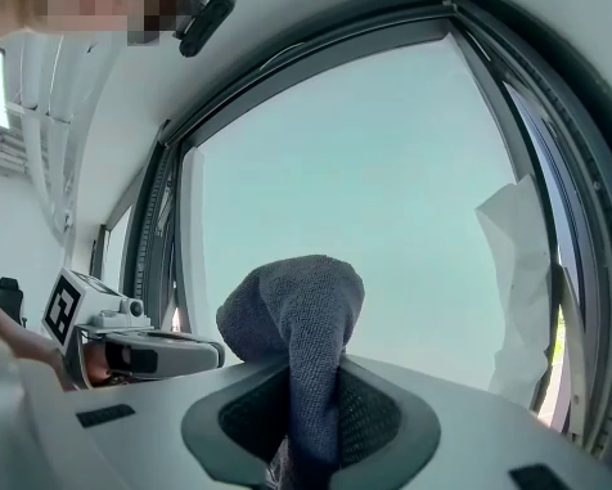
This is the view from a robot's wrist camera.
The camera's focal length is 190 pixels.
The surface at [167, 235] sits 20 in from the camera.
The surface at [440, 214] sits 10 in from the camera.
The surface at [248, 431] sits 2 in from the camera.
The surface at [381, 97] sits 12 in from the camera.
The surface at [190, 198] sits 21 in from the camera.
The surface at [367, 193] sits 12 in from the camera.
